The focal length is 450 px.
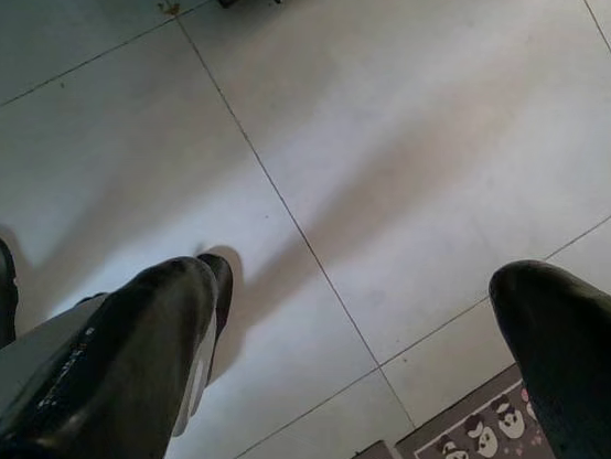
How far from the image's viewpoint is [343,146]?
64.4 centimetres

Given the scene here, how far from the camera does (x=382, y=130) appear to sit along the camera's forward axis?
2.153 ft

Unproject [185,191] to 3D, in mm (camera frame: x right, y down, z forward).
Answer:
(-166, -52, 625)

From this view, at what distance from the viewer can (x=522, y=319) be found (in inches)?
3.54

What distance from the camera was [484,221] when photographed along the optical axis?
0.665m

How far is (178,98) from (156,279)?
586mm

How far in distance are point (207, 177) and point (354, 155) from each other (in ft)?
0.691

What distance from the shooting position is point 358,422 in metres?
0.648

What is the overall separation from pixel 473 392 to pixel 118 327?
687 millimetres

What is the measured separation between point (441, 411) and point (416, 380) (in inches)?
2.38

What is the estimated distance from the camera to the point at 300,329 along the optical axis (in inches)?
25.26

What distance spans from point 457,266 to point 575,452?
0.613 m

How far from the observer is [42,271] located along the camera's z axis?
1.998ft

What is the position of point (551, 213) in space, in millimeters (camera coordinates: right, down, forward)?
(386, -25, 686)

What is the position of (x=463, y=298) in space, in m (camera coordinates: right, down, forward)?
(0.237, 0.104, 0.659)

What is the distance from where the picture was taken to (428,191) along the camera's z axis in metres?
0.659

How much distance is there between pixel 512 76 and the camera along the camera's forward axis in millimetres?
685

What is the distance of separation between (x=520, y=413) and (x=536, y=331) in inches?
26.19
